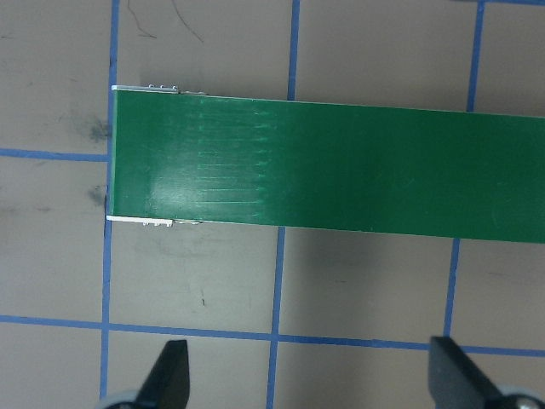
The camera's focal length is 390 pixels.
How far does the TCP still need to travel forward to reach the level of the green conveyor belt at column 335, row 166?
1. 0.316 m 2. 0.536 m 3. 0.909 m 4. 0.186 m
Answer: 1
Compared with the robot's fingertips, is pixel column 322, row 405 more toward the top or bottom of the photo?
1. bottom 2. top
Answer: 1
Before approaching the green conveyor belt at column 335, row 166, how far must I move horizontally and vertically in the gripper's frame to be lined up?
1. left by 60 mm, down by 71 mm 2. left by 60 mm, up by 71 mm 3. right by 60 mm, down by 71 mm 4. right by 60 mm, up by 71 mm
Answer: 4
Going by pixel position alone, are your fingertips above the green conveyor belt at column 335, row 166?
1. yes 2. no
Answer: 2
